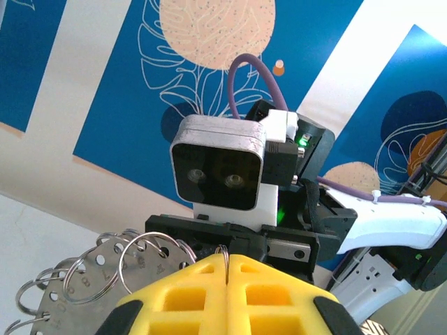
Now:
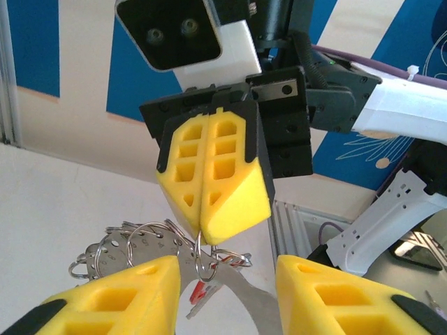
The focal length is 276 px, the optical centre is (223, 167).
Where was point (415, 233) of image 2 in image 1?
[368, 321]
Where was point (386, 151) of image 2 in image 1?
hidden
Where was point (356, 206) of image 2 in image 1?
hidden
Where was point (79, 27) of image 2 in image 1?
[66, 71]
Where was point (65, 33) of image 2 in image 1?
[50, 73]
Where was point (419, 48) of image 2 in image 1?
[371, 144]
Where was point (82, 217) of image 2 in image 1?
[13, 266]
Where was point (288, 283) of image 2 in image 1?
on the gripper
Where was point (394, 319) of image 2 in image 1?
on the gripper
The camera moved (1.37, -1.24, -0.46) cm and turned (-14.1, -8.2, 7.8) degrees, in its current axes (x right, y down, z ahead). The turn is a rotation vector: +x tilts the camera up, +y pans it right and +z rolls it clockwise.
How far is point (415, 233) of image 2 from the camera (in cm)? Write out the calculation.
In image 1: (368, 321)
Lens distortion: small
With the camera's turn undone = (368, 321) rotated by (14.1, 8.2, -7.8) degrees = (421, 228)
Shift in x = 421 - 415 = 6 px, too small to triangulate
Depth: about 89.9 cm
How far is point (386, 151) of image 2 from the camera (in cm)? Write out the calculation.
In image 1: hidden, so can't triangulate
Depth: about 71.8 cm
